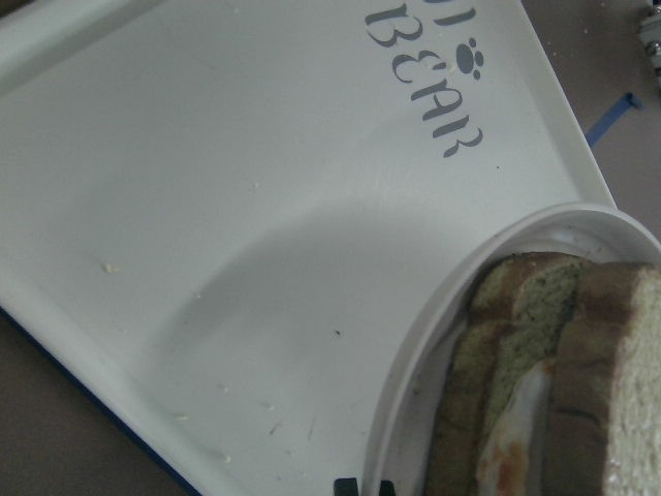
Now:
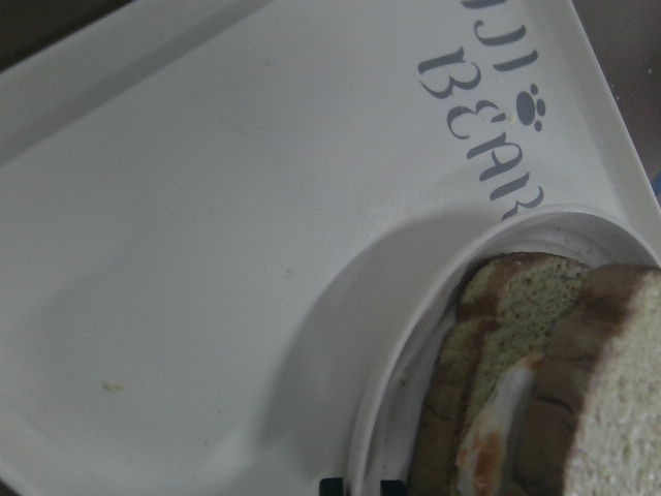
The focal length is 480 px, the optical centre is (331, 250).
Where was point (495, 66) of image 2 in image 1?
[435, 21]
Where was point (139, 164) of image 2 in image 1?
[127, 91]
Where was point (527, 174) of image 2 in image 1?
[466, 116]
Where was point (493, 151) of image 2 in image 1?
[435, 95]
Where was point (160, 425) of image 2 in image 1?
[148, 304]
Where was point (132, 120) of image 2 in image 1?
[121, 54]
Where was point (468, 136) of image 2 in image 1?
[411, 81]
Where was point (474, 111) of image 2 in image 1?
[417, 59]
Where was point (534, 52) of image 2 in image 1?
[472, 10]
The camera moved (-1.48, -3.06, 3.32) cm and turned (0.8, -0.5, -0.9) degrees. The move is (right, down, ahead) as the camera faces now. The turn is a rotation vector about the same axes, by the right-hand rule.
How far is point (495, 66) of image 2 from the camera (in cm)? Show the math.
In image 1: (435, 21)
Lens distortion: small
With the camera's turn undone = (435, 21) rotated by (-0.8, 0.5, 0.9) degrees = (442, 30)
Shift in x = 442 - 495 = -53 px
Pixels from centre = 442 - 331 = 111 px
Depth = (focal length · move right - pixels from centre · move ahead) / shift = (480 · (-1.48) - 111 · 3.32) / (-53) = (-710.4 - 368.52) / (-53) = -1078.92 / (-53) = 20.4 cm
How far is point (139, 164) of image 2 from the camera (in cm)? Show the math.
In image 1: (127, 91)
Lens distortion: small
With the camera's turn undone = (127, 91) rotated by (-0.8, 0.5, 0.9) degrees = (135, 96)
Shift in y = 96 - 164 = -68 px
Pixels from centre = 96 - 250 = -154 px
Depth = (focal length · move down - pixels from centre · move ahead) / shift = (480 · (-3.06) - (-154) · 3.32) / (-68) = (-1468.8 - (-511.28)) / (-68) = -957.52 / (-68) = 14.1 cm
